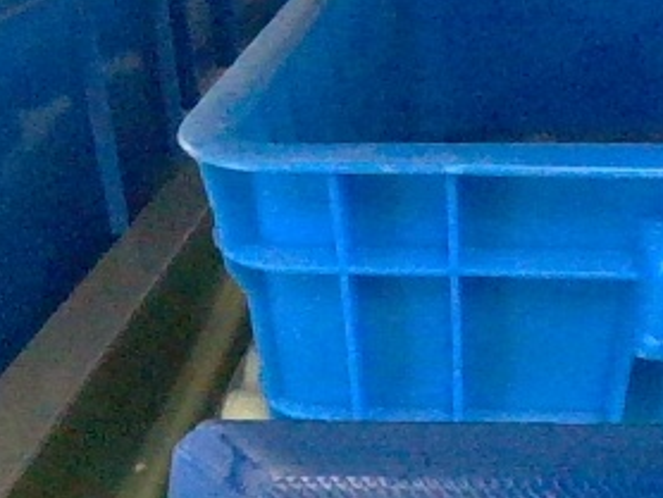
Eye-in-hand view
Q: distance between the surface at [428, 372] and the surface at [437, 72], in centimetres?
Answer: 41.2 cm
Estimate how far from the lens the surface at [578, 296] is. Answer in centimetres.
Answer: 22.3 cm
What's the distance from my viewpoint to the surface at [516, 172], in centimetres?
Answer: 20.8 cm
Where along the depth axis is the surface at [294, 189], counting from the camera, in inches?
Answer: 8.9 in
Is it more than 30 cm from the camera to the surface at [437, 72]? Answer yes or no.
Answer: yes
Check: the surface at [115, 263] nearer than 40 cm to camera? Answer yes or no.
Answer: no
